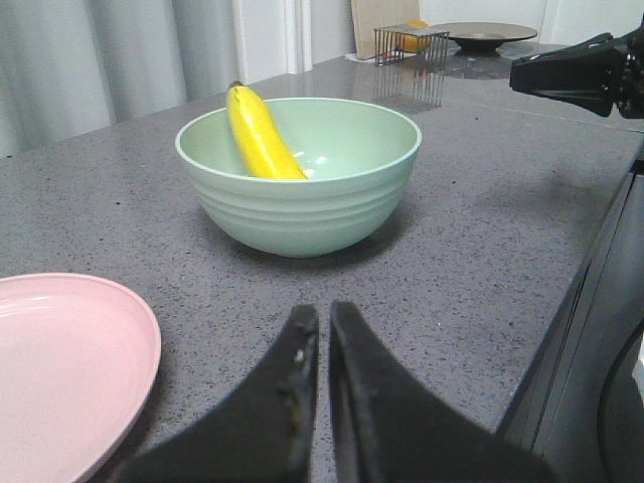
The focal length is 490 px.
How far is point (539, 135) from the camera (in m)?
0.680
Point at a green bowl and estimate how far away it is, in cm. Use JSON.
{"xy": [354, 148], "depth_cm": 48.4}
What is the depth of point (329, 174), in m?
0.500
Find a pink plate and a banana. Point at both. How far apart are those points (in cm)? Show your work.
Pink plate: pixel (82, 337), depth ≈ 31.8 cm
Banana: pixel (267, 156), depth ≈ 43.3 cm
Gap in the image plane ≈ 16.7 cm
Depth gap = 43.3 - 31.8 = 11.5 cm
Distance = √(gap in the image plane² + depth gap²) = √(16.7² + 11.5²) = 20.3 cm
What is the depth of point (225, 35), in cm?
84.5
